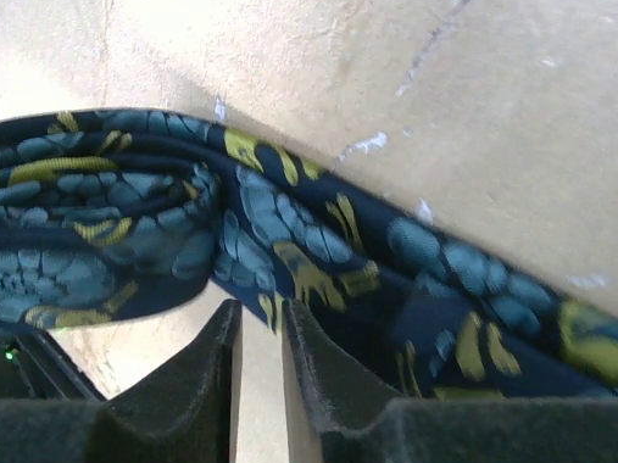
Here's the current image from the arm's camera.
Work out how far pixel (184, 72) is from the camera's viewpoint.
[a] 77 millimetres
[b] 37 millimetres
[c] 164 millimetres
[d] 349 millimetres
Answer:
[c] 164 millimetres
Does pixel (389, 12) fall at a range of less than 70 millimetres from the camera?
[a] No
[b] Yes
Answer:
[a] No
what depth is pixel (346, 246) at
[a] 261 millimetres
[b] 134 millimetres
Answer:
[b] 134 millimetres
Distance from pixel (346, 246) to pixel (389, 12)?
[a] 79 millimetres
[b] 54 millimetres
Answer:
[b] 54 millimetres
